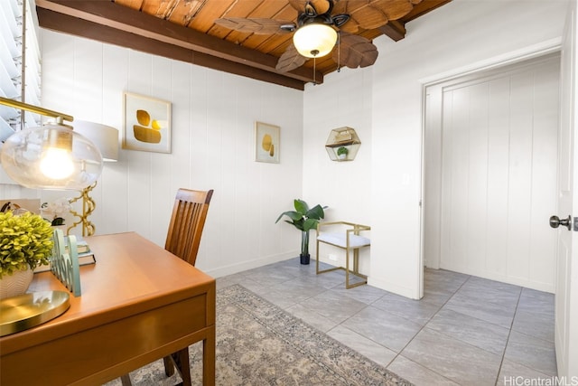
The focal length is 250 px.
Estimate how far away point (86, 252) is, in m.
1.002
